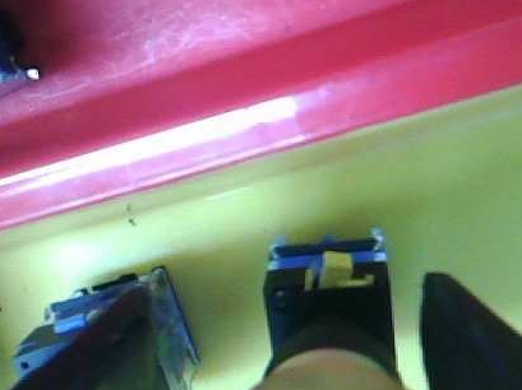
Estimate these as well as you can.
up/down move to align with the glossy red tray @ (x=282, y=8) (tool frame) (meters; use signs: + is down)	-0.05
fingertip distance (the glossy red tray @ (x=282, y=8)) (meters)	0.08
